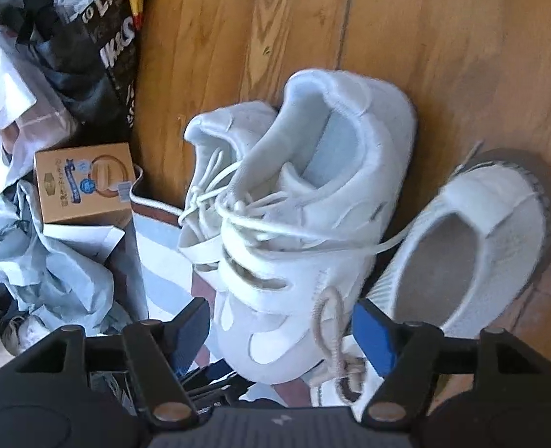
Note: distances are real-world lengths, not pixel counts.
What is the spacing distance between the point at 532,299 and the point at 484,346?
0.554 feet

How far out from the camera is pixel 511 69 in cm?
18.0

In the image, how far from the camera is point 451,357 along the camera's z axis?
79mm

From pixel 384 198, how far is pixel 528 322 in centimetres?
13.3

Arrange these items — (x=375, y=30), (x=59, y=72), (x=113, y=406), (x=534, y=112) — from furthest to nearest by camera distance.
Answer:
(x=59, y=72) → (x=375, y=30) → (x=534, y=112) → (x=113, y=406)

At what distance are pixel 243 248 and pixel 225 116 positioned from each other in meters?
0.135

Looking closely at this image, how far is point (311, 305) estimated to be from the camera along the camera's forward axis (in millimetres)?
253

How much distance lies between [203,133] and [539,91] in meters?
0.276

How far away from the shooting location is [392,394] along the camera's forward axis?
61 millimetres

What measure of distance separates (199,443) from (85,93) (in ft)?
2.270

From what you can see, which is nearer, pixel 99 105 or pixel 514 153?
pixel 514 153

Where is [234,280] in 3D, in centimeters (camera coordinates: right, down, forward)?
(-2.9, 4.1, 26.3)

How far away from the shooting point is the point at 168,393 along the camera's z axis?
6.3 centimetres

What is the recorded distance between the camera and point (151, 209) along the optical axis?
58.2 cm

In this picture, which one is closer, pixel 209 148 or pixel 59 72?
pixel 209 148

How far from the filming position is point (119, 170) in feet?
2.096

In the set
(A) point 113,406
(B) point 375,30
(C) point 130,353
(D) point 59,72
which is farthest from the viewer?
(D) point 59,72

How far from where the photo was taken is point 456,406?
0.053 meters

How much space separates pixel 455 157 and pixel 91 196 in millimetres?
590

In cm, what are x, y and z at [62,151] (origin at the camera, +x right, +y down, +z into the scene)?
(-39.0, -13.1, 57.9)

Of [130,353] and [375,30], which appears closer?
[130,353]

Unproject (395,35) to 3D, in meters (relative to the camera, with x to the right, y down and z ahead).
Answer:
(0.091, -0.143, 0.242)

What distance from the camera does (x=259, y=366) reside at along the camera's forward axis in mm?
291
